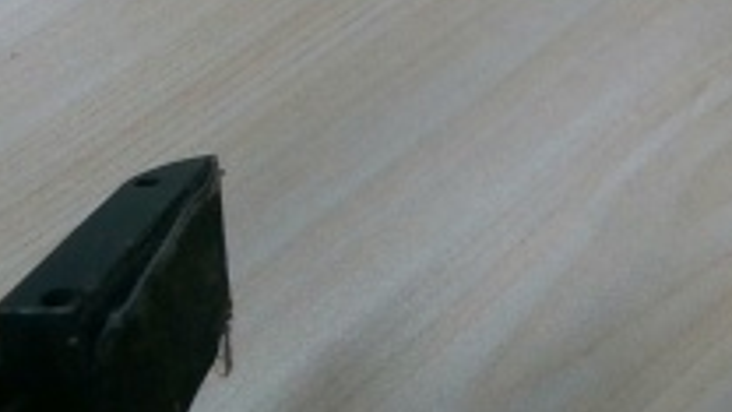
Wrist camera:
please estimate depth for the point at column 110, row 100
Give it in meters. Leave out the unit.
0.158
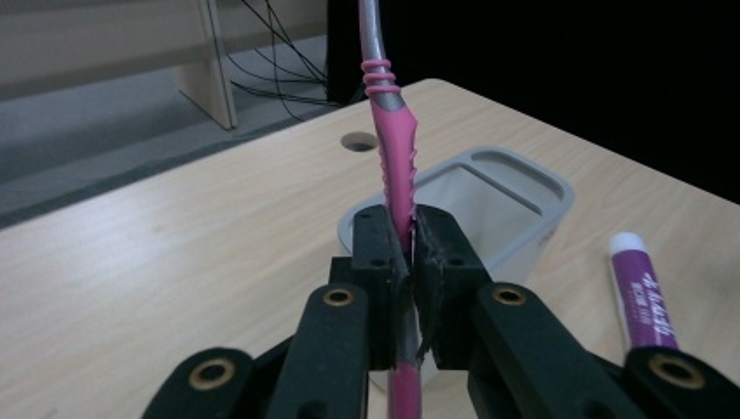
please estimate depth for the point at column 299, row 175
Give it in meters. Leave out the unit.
0.424
